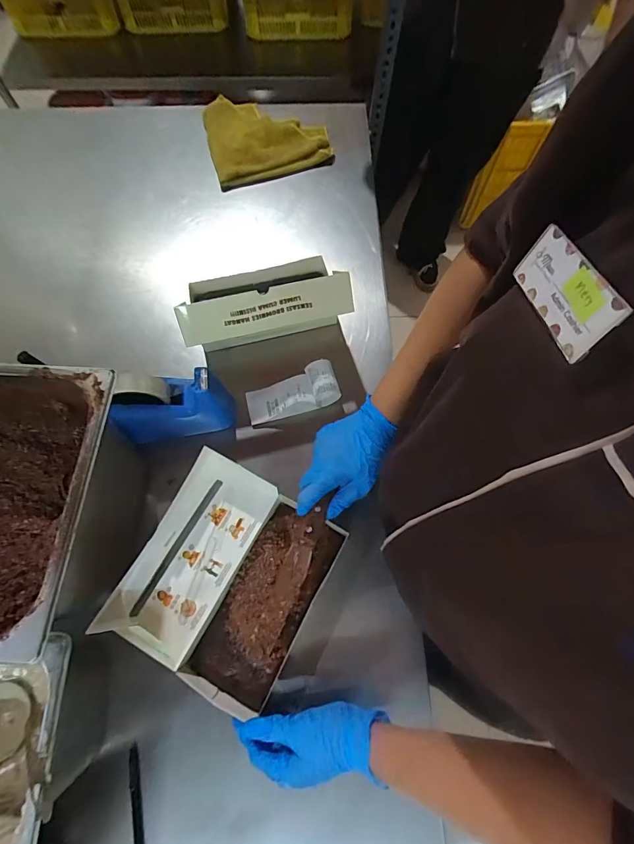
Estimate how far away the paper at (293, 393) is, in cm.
59.8
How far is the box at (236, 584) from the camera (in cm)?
47.8
